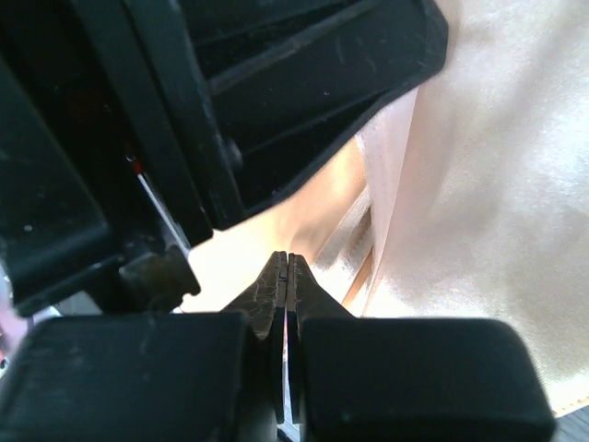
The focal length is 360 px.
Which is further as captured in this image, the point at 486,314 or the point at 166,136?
the point at 486,314

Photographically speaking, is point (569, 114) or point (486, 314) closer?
point (569, 114)

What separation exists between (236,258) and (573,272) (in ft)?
0.42

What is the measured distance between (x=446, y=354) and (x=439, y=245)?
0.312 feet

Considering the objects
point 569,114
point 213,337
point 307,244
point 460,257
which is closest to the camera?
point 213,337

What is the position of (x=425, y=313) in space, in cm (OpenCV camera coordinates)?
(5.0, 3.5, 13.8)

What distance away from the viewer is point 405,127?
115 mm

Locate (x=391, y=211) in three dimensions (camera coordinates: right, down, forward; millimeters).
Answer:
(33, -3, 123)

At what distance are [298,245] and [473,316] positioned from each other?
2.78 inches

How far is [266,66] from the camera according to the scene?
0.207 feet

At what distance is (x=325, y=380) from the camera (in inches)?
1.26

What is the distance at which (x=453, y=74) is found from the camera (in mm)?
106

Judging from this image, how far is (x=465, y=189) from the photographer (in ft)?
0.38

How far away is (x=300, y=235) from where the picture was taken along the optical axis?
5.80 inches

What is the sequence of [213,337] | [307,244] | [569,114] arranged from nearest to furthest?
[213,337] < [569,114] < [307,244]

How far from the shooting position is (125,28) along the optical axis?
0.121 ft

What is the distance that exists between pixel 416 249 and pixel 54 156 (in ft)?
0.37

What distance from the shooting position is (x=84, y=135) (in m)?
0.04

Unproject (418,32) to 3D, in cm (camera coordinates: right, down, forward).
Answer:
(2.9, -4.4, 8.4)

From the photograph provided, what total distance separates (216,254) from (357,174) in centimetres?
8.8

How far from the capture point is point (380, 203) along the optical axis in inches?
4.79

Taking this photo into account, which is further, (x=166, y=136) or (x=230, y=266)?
(x=230, y=266)

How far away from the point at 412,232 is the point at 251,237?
7.2 cm
